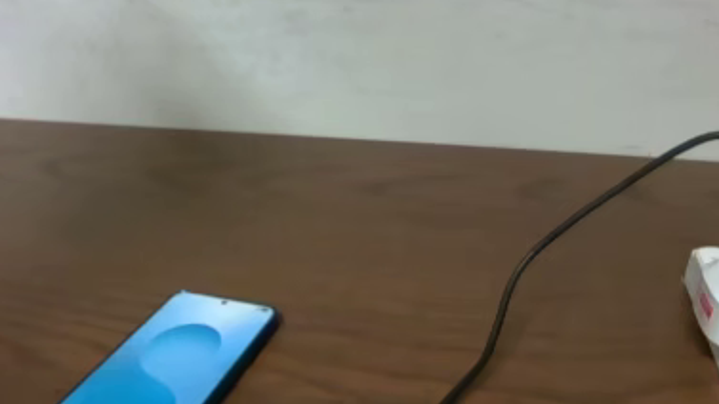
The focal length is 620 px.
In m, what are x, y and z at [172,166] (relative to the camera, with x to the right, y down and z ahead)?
(-0.169, -0.031, 0.595)

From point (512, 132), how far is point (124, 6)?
15.47 inches

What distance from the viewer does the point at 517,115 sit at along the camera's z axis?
1.916 feet

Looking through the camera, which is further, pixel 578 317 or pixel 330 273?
pixel 330 273

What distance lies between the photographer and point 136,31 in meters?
0.643

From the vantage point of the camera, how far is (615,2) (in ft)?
1.698

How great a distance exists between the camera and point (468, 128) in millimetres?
603

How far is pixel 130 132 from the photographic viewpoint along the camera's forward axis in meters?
0.678

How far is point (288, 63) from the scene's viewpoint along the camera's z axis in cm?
61.8

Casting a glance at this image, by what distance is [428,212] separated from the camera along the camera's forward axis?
49.4 centimetres

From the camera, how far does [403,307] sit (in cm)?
38.7

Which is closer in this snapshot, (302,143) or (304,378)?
(304,378)

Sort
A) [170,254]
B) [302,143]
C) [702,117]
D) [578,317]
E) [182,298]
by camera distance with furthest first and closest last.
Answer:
[302,143], [702,117], [170,254], [182,298], [578,317]

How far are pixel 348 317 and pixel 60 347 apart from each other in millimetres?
167

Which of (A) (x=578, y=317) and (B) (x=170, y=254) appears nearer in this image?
(A) (x=578, y=317)

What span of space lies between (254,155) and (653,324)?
1.289 ft

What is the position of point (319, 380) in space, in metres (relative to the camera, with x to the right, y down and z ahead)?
(-0.021, 0.097, 0.336)

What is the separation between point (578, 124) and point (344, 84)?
0.229 m

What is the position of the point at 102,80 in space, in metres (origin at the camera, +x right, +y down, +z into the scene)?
(-0.262, -0.124, 0.678)

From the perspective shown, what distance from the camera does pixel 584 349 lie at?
340mm

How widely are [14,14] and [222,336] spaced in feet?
1.590

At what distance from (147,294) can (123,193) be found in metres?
0.160

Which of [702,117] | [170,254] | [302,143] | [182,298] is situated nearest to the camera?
[182,298]
